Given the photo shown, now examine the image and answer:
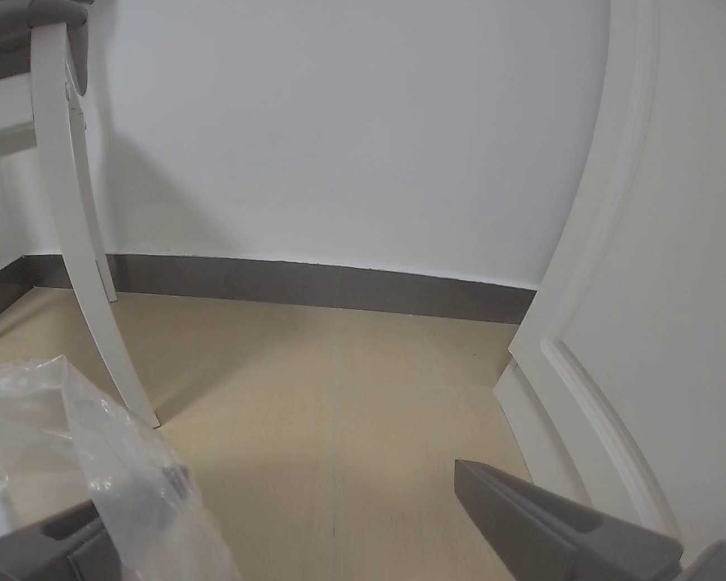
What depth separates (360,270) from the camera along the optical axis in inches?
21.69

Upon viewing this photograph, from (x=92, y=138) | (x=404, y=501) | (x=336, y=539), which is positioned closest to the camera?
(x=336, y=539)

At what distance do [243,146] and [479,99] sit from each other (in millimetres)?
391

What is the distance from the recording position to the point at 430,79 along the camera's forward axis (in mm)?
403

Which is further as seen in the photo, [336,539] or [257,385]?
[257,385]

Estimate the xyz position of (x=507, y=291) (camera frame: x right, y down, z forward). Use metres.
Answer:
(0.311, -0.003, 0.600)

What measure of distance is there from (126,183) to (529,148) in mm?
733

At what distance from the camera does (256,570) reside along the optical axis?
7.07 inches

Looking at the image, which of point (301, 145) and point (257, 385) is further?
point (301, 145)

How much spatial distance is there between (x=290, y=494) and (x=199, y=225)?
469mm

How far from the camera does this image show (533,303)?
0.363 m

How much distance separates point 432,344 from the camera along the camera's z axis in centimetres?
53.2

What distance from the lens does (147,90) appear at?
350mm

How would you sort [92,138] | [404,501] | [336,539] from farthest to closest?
[92,138]
[404,501]
[336,539]

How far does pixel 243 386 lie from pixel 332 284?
262 millimetres

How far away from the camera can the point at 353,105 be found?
1.365 ft

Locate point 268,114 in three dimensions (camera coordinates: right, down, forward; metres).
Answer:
(-0.139, -0.282, 0.406)

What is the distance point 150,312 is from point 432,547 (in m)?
0.597

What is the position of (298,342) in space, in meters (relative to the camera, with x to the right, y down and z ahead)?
(-0.108, 0.088, 0.477)

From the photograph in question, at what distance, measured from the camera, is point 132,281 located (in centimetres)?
50.0

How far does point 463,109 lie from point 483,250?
258 millimetres

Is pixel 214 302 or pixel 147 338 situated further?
pixel 214 302

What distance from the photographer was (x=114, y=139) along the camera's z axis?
375mm
